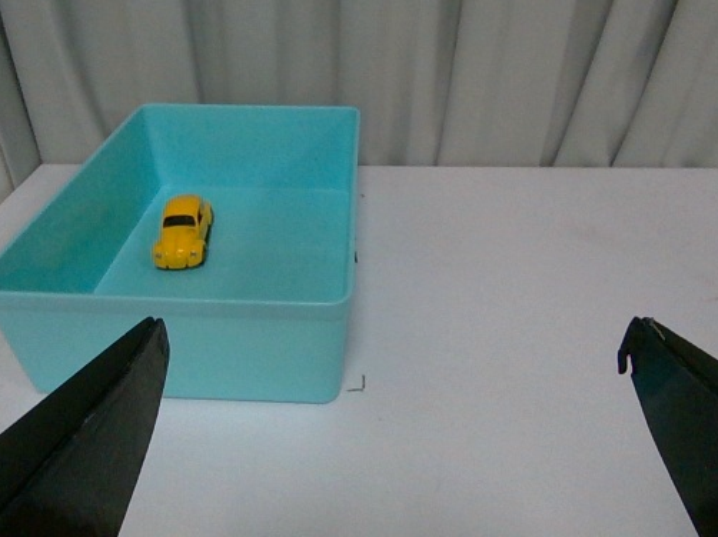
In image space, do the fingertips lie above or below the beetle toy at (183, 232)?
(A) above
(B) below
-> B
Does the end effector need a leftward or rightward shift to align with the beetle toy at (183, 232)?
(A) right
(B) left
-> B
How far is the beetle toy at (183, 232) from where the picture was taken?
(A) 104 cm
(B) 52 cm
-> B
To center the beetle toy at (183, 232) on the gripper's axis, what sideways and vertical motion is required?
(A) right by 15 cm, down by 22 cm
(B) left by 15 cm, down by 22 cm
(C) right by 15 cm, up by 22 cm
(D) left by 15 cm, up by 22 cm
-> B
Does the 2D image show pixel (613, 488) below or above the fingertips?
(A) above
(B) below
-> B
